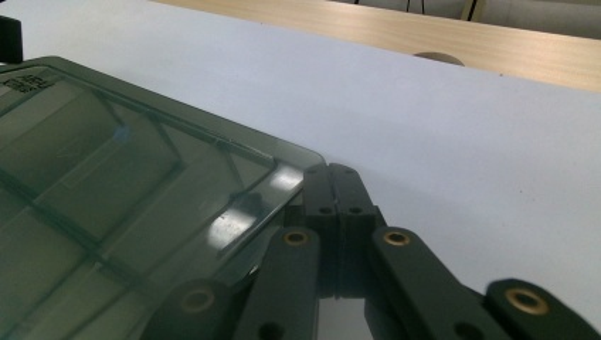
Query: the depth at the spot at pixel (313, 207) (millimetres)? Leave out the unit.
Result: 81
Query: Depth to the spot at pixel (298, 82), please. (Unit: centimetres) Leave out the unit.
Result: 22
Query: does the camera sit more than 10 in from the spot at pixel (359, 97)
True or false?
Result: false
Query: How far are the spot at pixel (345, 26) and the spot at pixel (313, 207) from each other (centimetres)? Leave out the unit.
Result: 27
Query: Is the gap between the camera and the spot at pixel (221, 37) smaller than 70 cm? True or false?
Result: true
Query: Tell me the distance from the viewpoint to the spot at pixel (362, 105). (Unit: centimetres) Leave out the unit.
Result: 20
